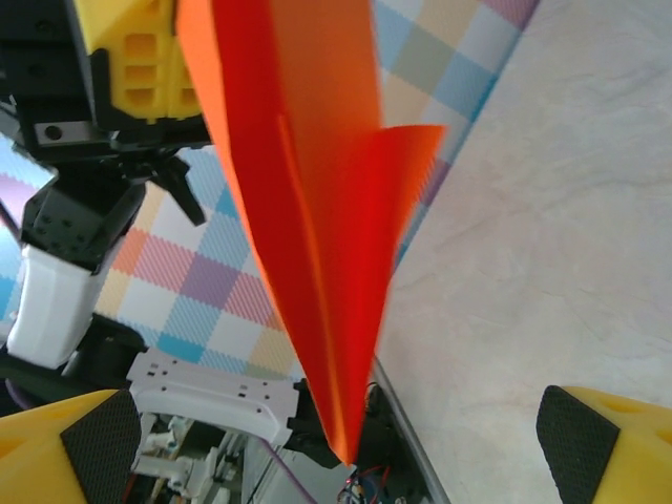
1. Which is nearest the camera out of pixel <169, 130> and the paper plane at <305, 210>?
paper plane at <305, 210>
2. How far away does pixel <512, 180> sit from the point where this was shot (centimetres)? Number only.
53.9
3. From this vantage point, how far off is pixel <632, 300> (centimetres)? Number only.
32.5
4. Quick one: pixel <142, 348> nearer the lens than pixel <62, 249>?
No
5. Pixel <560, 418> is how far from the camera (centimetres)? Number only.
8.5
